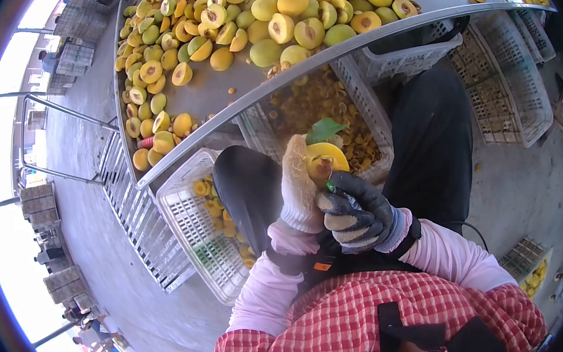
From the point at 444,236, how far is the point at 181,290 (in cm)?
145.7

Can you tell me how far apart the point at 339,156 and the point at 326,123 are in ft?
0.149

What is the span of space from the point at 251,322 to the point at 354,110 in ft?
2.307

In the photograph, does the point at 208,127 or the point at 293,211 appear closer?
the point at 293,211

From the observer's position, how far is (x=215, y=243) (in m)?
0.826

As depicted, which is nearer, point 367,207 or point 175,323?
point 367,207

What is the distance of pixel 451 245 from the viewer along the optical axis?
21.7 centimetres

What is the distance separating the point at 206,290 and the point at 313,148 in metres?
1.164

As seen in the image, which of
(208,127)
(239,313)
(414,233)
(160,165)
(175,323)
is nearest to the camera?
(414,233)

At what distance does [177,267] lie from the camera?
856mm

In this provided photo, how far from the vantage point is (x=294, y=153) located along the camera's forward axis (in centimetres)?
24.3

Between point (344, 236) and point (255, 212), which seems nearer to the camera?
point (344, 236)

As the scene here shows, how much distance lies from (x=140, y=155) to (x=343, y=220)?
0.512 meters

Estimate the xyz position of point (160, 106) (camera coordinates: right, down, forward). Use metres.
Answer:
(-0.327, -0.183, 0.459)

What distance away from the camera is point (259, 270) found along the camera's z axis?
300mm

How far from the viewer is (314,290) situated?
1.036ft

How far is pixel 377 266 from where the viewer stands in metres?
0.275

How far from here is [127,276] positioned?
4.714 ft

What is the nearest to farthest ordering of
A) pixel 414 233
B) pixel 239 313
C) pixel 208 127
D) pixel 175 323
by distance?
pixel 414 233 → pixel 239 313 → pixel 208 127 → pixel 175 323

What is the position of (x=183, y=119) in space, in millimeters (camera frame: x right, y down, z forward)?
(-229, -129, 426)

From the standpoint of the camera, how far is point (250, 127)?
22.24 inches

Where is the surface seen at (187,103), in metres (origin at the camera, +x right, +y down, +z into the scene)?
(-0.230, -0.173, 0.438)

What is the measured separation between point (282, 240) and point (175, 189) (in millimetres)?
626
